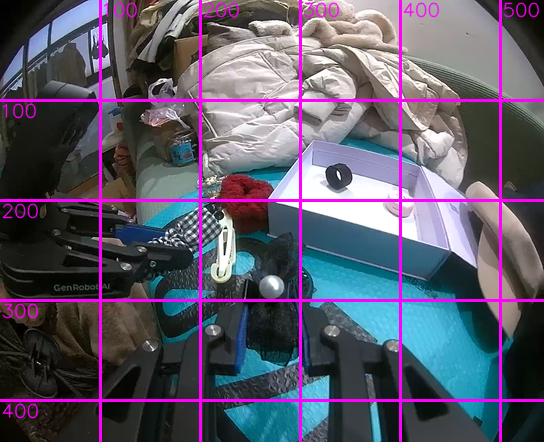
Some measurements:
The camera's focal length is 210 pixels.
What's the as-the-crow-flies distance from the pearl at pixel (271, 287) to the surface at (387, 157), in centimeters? 37.1 cm
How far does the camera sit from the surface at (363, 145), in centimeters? 41.2 cm
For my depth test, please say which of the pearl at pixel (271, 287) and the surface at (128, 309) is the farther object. The surface at (128, 309)
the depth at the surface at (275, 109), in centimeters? 39.5 cm
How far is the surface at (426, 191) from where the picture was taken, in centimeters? 26.9 cm
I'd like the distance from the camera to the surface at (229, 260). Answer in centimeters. 21.8 cm
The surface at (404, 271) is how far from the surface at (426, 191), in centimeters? 15.5 cm
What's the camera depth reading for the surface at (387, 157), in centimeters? 33.5 cm
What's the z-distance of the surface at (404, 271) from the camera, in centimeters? 21.9 cm
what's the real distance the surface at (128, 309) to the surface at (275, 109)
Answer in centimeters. 45.2 cm
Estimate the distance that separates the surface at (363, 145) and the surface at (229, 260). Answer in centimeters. 39.6 cm
